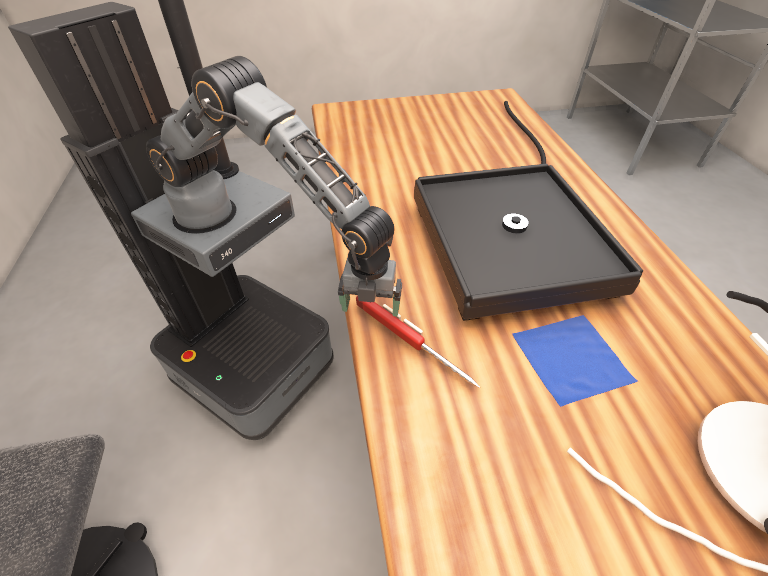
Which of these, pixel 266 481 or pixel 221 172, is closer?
pixel 221 172

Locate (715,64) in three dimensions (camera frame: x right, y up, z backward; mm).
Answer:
(2277, 1535, -2945)

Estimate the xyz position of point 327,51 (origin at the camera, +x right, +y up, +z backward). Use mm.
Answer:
(-363, 1519, -2753)

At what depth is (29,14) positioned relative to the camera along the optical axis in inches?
92.31

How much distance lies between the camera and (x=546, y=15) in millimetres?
2844

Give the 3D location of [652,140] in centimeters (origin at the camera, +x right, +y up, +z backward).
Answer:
(188.9, 103.8, -301.6)

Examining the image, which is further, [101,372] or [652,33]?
[652,33]

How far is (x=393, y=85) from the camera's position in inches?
117.53

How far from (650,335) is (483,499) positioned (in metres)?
0.525

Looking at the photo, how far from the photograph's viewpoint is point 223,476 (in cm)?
143.5

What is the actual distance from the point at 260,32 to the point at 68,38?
2.046 metres

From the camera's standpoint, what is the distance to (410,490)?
27.51 inches

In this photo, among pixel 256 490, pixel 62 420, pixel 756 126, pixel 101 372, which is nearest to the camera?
pixel 256 490

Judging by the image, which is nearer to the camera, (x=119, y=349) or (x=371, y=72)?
(x=119, y=349)

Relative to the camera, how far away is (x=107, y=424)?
1.562 m

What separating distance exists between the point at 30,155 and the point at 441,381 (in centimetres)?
275.0

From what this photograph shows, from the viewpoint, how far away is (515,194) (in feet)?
3.759

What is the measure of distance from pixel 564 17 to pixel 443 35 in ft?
2.745

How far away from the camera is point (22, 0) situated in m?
2.298

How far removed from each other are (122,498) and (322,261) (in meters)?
1.245

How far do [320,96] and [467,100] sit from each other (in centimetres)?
154.5

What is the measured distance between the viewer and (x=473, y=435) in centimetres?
76.3

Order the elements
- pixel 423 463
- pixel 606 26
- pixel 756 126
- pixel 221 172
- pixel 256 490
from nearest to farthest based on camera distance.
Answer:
pixel 423 463 → pixel 221 172 → pixel 256 490 → pixel 756 126 → pixel 606 26
